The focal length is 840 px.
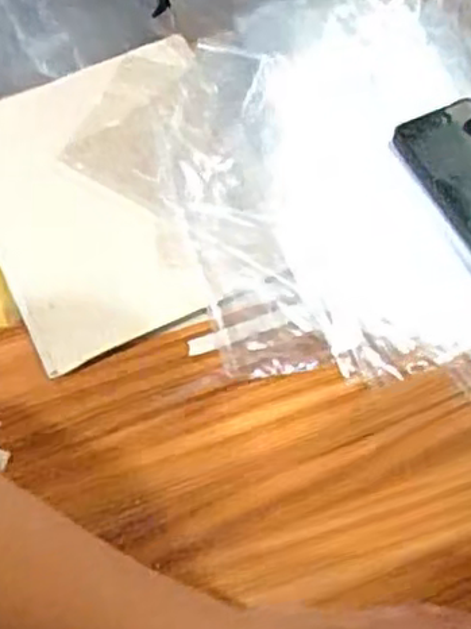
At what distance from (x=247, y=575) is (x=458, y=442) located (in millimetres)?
154

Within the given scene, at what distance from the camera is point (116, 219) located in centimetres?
63.3

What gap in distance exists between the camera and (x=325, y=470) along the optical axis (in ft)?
1.734

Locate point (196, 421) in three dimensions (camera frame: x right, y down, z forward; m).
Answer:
(-0.025, 0.070, 0.554)

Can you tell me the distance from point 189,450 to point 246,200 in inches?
7.21

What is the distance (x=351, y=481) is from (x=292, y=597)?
0.256 ft

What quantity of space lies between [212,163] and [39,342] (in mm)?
177

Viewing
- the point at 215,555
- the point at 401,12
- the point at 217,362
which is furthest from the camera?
the point at 401,12

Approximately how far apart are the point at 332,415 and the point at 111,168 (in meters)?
0.258

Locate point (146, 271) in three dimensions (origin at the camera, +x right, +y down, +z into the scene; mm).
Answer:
(-63, -31, 608)

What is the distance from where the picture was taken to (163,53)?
0.711 meters

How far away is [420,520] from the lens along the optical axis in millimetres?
508

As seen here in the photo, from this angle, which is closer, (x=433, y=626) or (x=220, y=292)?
(x=433, y=626)

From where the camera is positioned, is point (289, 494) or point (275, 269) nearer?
point (289, 494)

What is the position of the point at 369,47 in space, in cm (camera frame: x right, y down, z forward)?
(10.8, -21.6, 66.6)

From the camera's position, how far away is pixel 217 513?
0.523 meters

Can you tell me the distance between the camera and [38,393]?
1.884ft

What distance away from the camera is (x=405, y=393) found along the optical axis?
54.9cm

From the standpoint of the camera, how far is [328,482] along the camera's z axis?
52.4 centimetres

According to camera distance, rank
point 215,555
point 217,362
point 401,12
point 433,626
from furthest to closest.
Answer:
point 401,12, point 217,362, point 215,555, point 433,626

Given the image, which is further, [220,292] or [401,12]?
[401,12]

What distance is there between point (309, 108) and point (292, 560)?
0.348m

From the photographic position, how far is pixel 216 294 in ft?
1.940
